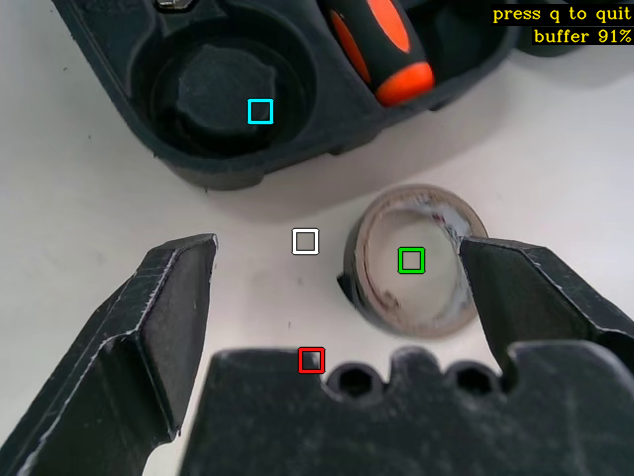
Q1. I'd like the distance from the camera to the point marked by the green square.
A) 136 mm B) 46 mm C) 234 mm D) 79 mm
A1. A)

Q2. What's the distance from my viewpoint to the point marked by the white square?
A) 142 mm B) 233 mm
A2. A)

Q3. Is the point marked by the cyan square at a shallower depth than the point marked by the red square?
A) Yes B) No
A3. B)

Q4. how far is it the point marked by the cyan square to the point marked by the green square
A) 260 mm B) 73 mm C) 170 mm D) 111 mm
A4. B)

